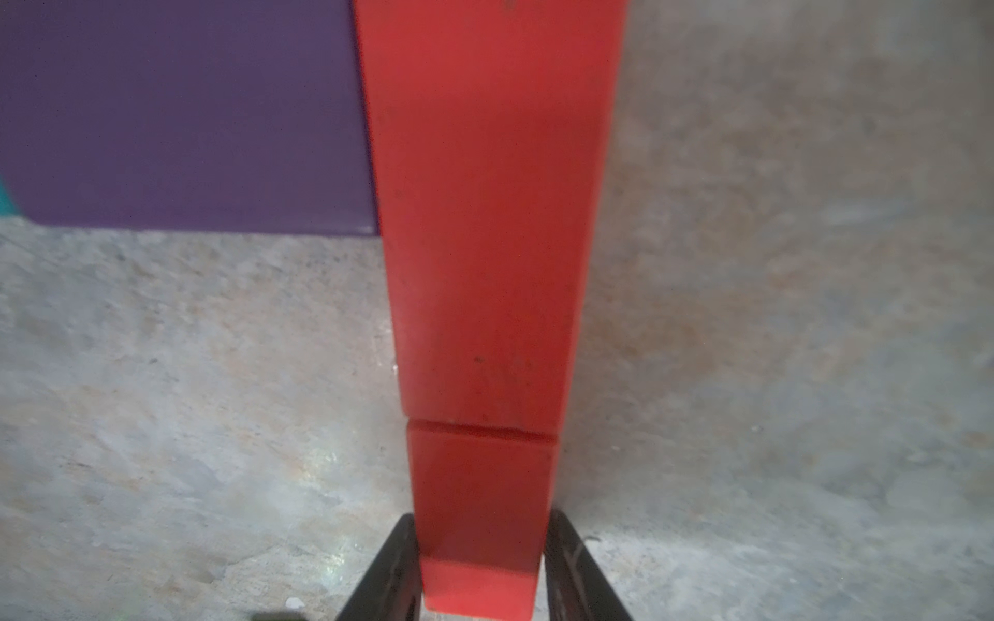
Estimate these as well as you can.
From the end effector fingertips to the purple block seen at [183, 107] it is 4 inches.
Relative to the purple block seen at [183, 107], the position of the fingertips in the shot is lower.
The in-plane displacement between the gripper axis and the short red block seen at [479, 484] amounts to 0 inches left and 1 inch up.
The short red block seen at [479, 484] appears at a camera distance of 3 inches.
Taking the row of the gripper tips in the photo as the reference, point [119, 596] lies below it.
